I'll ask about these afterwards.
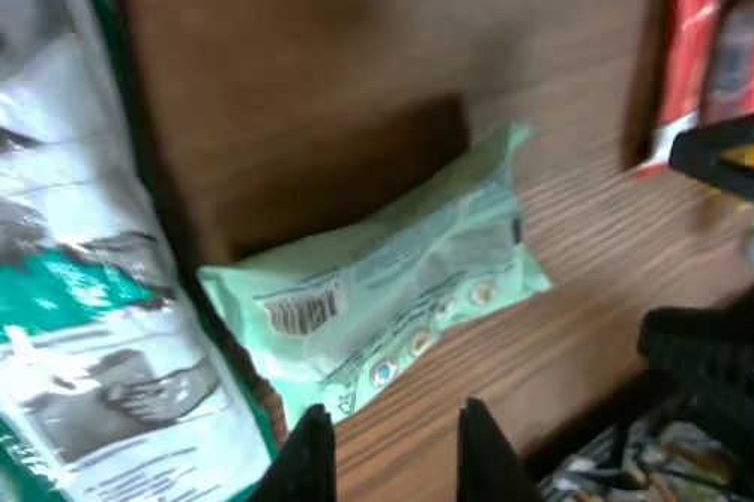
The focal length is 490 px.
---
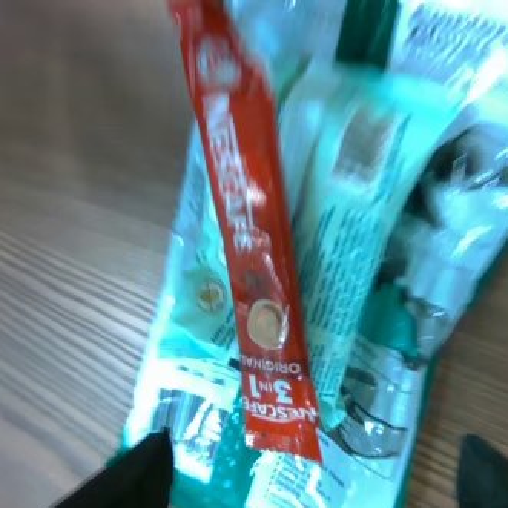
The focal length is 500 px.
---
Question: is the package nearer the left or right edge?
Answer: right

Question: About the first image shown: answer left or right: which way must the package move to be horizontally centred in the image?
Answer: right

